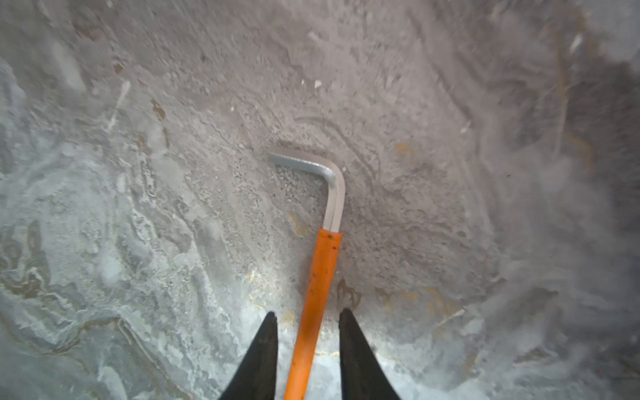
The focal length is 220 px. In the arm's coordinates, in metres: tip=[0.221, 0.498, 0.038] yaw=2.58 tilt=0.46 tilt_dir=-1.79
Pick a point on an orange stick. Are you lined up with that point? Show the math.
Orange stick: pixel (320, 277)
Going straight down, the gripper lands at: (307, 306)
Offset right in the picture: about 0.008 m
Offset up in the picture: about 0.014 m
Picture right, in the arm's axes = (cos(yaw), sin(yaw)) = (cos(2.58), sin(2.58)) = (-0.846, 0.533)
Picture up, in the arm's axes = (-sin(yaw), cos(yaw)) = (-0.533, -0.846)
Move = offset right * picture right + offset up * picture up = 0.008 * (-0.846, 0.533) + 0.014 * (-0.533, -0.846) = (-0.014, -0.008) m
Target = tip + move = (0.221, 0.498) + (-0.014, -0.008) = (0.207, 0.490) m
Distance to move = sqrt((-0.014)^2 + (-0.008)^2) = 0.016 m
Lined up (within 0.02 m)? 0.016 < 0.02, so yes
